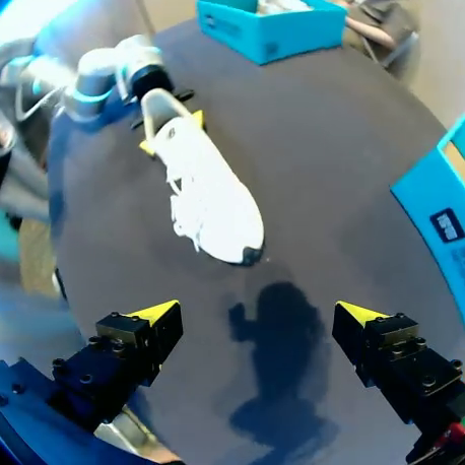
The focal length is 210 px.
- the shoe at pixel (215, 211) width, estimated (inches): 3.4
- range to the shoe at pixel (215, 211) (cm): 25.3
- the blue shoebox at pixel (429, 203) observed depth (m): 0.248
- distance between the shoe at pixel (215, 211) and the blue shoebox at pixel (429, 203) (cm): 31.3
